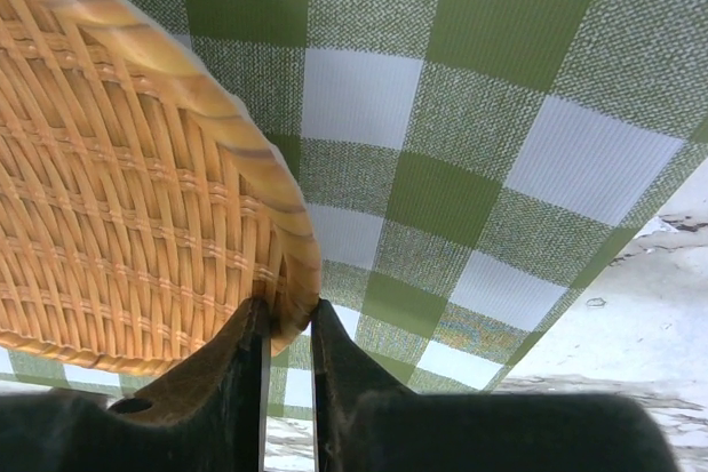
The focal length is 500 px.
[request] After a forward step of 31 mm, would the gripper's fingertips sit short of the round wicker plate located at (92, 213)? (Y/N)
[reply] N
[request] where is the round wicker plate located at (92, 213) relative to the green-and-white checked cloth located at (493, 105) in camera left/right, up/down, forward/back terms?
[reply] left 100 mm, then down 21 mm, then forward 36 mm
